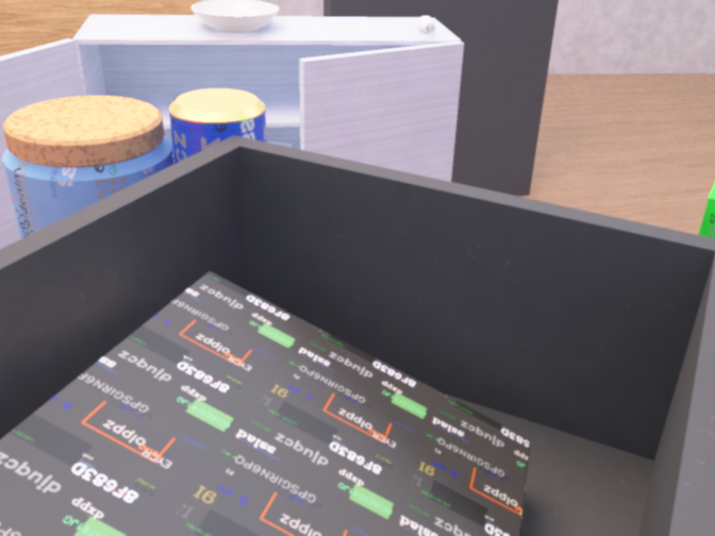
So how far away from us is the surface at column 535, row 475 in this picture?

~13.9 inches

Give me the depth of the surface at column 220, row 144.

~15.7 inches

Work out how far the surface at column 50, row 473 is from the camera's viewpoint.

~8.6 inches

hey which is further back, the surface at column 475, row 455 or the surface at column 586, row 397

The surface at column 586, row 397

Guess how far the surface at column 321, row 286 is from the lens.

~16.2 inches

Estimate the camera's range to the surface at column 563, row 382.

~14.5 inches

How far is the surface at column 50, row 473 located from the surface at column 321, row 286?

~8.3 inches

